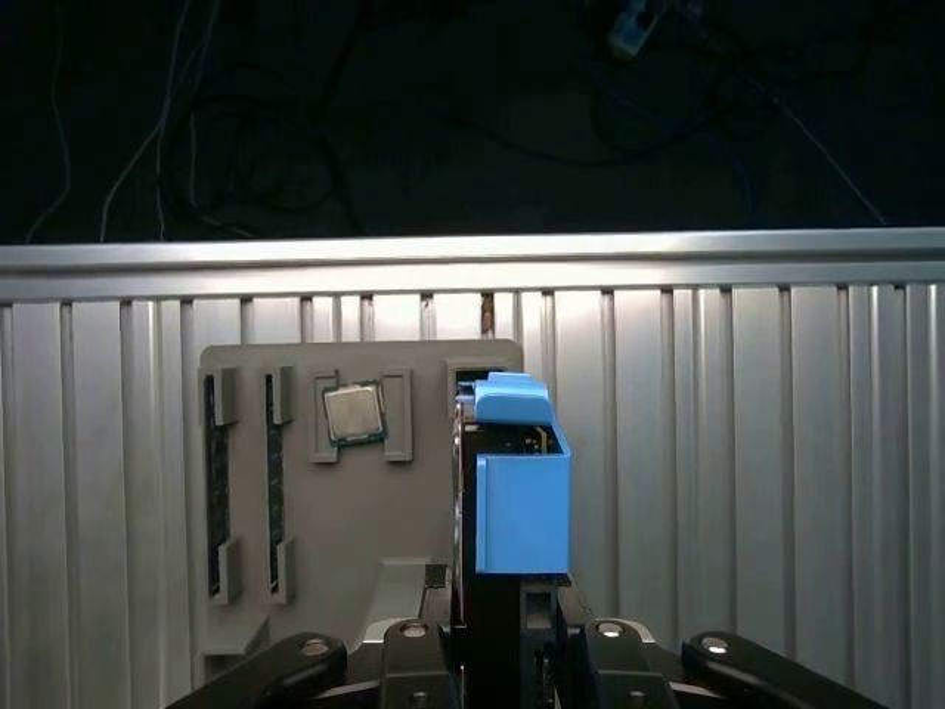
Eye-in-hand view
**How wide should I open the fingers to get around the small square silver processor chip seen at [352, 406]?**
3.6 cm

**I'd like the distance from the camera to the small square silver processor chip seen at [352, 406].**
36.4 cm

